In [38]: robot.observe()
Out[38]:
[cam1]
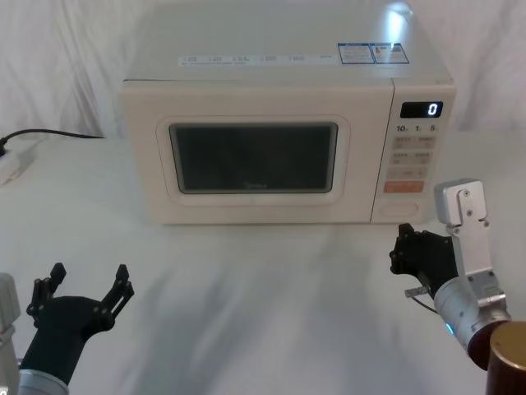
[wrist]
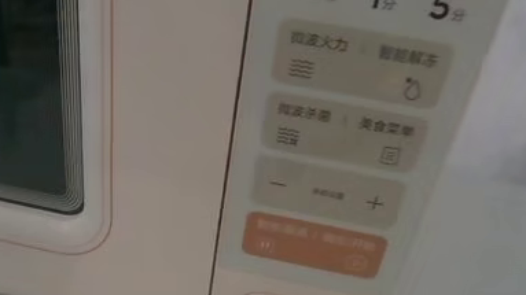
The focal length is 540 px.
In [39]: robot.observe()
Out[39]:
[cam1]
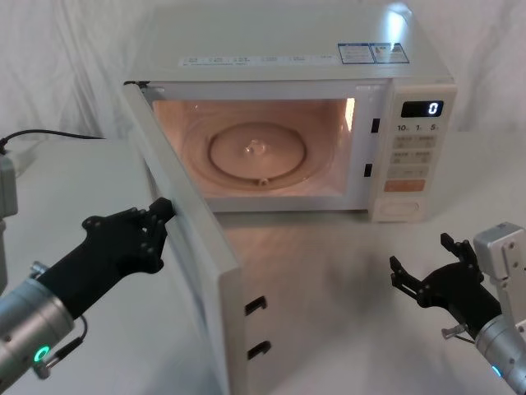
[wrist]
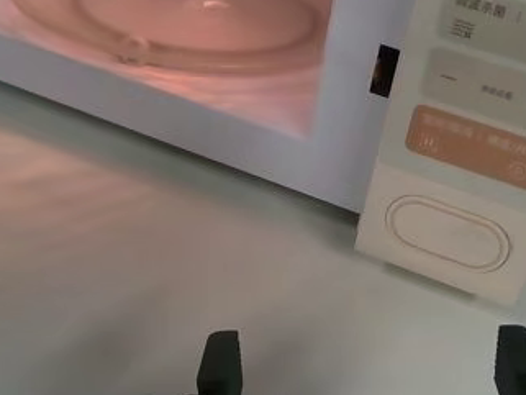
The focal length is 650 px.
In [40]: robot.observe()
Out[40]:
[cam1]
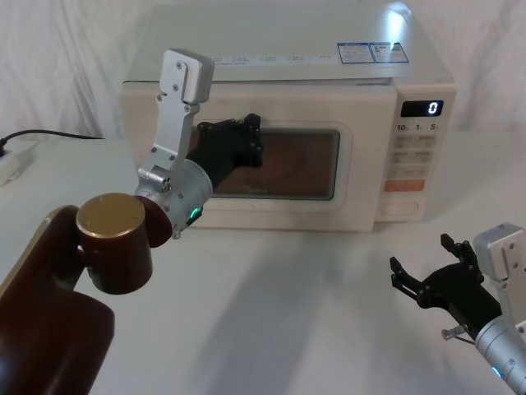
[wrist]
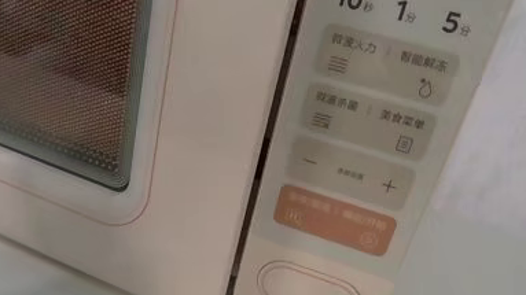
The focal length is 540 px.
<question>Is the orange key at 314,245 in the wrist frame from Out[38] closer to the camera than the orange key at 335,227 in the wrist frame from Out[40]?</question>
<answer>Yep.</answer>
